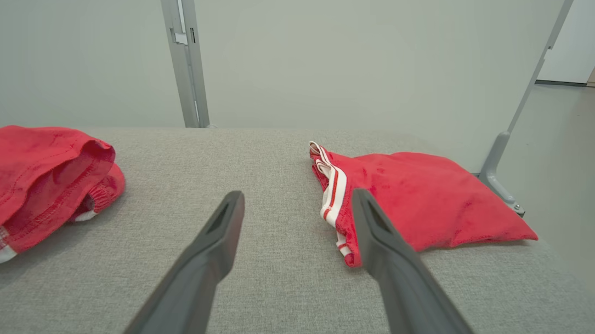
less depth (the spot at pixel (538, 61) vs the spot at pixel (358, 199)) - the spot at pixel (358, 199)
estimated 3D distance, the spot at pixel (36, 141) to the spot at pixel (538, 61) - 43.8 inches
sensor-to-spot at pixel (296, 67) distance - 29.6 inches
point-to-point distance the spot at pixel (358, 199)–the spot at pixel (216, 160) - 11.7 inches
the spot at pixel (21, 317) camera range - 6.9 inches
